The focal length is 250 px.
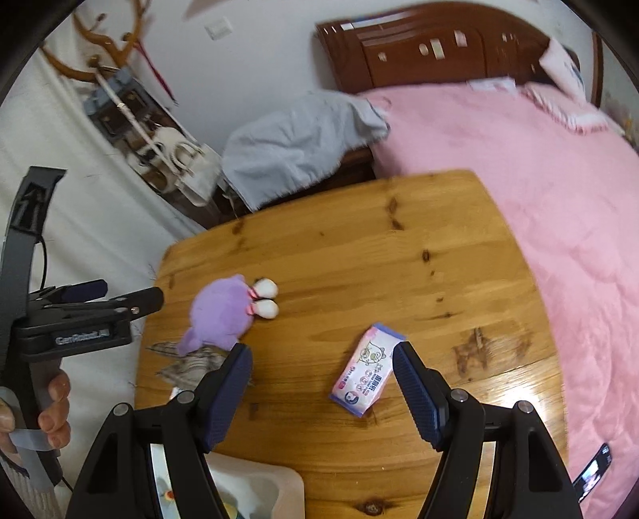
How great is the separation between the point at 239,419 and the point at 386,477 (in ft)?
0.58

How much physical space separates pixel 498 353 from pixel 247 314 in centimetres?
29.2

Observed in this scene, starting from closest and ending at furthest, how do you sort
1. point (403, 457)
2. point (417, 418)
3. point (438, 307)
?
point (417, 418) < point (403, 457) < point (438, 307)

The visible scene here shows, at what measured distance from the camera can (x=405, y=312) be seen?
252 millimetres

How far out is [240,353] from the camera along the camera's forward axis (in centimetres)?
10.2

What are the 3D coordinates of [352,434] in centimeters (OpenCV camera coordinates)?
(3.1, 16.1, 20.5)

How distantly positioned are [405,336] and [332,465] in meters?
0.16

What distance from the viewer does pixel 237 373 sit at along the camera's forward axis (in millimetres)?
93

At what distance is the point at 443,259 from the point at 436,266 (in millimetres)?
14

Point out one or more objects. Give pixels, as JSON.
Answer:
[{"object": "pink bed", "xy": [519, 168]}, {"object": "pink tissue pack", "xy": [368, 371]}, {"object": "white bin", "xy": [256, 487]}, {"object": "wooden table", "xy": [399, 272]}]

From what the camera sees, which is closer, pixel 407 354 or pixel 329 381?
pixel 407 354

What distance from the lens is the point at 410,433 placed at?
0.19 m

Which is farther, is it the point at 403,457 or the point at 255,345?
the point at 255,345

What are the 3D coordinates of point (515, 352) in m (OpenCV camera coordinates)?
(0.207, 0.084, 0.191)

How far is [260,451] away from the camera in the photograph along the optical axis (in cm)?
21.5

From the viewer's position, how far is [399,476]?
0.17 m

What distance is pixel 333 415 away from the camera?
0.22 metres

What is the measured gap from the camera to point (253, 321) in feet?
0.98
